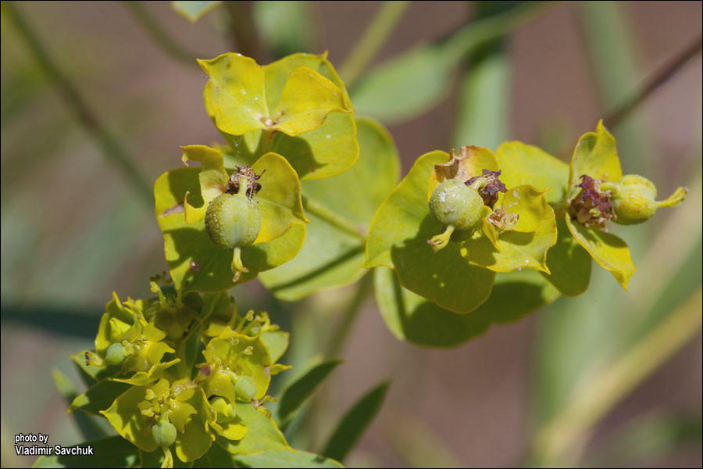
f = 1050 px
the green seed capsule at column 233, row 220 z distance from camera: 2.6 in
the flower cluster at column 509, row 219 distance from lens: 2.7 in
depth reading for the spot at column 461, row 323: 3.2 in
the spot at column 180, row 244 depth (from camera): 2.8 in
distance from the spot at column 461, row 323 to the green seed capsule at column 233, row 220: 0.9 in
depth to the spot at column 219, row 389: 2.7 in
